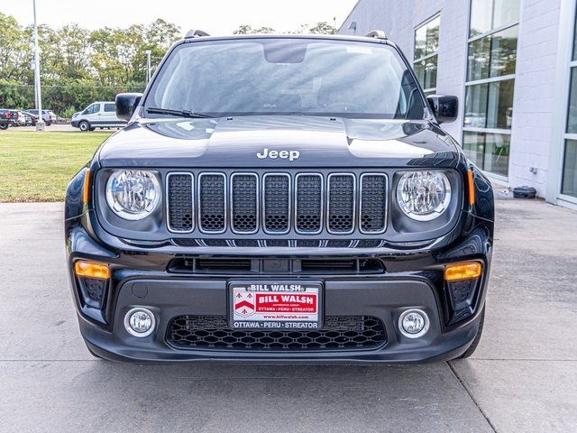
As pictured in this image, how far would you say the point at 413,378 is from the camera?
3113 mm

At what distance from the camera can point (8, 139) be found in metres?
25.8

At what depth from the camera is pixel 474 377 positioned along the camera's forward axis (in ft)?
10.2

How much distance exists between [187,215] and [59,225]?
5.12 m

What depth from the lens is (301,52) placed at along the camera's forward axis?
3.92m

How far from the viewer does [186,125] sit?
3135 millimetres

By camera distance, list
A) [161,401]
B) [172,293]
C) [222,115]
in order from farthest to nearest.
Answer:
[222,115] → [161,401] → [172,293]

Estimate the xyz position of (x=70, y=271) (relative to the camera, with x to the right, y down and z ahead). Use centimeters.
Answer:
(-92, 23, 258)

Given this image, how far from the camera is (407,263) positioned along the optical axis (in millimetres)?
2422

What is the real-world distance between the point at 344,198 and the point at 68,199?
48.9 inches

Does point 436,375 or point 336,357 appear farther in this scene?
point 436,375

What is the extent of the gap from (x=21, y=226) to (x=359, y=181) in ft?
18.6

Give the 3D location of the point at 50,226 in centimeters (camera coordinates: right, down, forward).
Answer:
(-276, 12, 704)

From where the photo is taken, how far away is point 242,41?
13.3 feet

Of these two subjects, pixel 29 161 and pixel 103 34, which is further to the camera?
pixel 103 34

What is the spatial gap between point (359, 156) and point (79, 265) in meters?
1.25

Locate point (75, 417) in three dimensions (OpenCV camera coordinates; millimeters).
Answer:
(-943, 887, 2691)

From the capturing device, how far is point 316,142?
261 centimetres

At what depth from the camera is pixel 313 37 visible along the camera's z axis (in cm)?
411

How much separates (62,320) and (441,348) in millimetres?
2507

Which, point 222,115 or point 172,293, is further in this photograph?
point 222,115

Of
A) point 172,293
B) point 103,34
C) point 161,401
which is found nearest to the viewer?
point 172,293

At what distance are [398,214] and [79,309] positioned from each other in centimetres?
141
